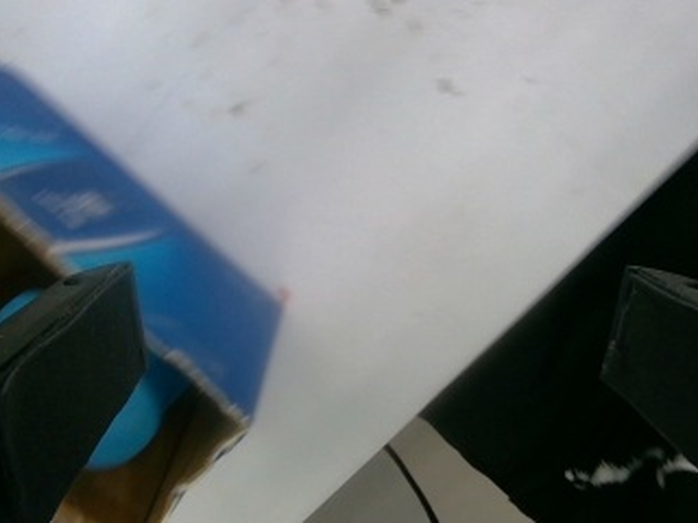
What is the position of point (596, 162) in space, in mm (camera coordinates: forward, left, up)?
(349, -179, 72)

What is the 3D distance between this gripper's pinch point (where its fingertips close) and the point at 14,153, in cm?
19.5

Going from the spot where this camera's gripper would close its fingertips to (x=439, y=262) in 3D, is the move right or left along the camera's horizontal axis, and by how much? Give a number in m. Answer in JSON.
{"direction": "right", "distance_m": 0.063}

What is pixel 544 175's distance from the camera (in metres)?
0.349

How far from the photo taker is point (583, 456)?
1.623 feet

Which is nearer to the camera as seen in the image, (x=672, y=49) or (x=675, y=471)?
(x=672, y=49)

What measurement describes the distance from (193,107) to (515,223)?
24.5cm

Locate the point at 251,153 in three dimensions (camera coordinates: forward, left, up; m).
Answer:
(0.330, 0.069, 0.076)

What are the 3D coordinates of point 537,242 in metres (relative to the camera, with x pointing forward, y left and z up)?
(0.360, -0.140, 0.014)

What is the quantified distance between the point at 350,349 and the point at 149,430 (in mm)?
192

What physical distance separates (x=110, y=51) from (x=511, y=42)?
0.891 feet

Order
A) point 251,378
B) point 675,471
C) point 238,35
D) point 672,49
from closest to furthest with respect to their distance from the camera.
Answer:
1. point 251,378
2. point 238,35
3. point 672,49
4. point 675,471

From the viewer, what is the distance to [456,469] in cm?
111.5

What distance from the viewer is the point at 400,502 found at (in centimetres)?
113.1

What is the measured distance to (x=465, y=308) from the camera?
367mm

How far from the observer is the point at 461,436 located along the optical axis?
0.537 metres

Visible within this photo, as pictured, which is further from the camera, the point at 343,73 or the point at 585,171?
the point at 585,171

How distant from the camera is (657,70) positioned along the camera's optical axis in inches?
13.32

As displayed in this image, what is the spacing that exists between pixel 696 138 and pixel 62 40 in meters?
0.449

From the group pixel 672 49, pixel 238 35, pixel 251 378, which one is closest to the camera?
pixel 251 378

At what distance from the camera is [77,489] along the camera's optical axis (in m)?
0.216

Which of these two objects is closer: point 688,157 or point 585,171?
point 585,171

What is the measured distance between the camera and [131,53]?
31.0 cm

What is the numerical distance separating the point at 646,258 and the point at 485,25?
0.310 metres

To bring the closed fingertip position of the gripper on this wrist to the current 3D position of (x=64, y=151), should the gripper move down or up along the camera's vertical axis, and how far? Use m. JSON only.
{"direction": "up", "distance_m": 0.071}

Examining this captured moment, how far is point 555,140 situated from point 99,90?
1.050 feet

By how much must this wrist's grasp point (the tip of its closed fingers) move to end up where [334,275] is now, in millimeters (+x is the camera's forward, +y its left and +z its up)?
(240, 15, -3)
